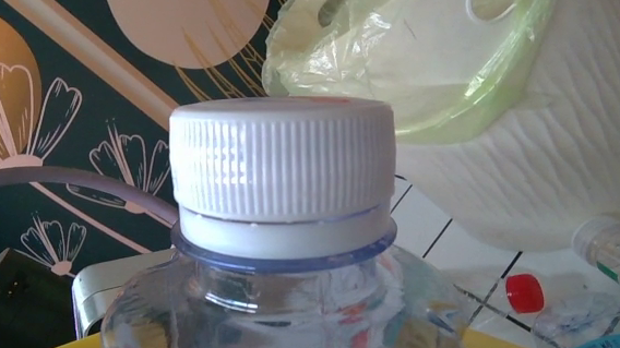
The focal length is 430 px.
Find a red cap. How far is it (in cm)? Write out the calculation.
Location: (525, 294)
Endpoints: (521, 274), (528, 312)
Span in pixels = √((528 - 521)² + (312 - 274)²) = 39 px
True span ≈ 3.2 cm
Depth = focal length · true span / span in pixels = 430 · 3.2 / 39 = 35.3 cm
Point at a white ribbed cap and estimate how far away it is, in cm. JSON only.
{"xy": [255, 160], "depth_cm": 7.1}
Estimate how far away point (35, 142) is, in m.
0.602
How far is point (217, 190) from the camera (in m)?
0.073
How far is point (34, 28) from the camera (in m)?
0.576
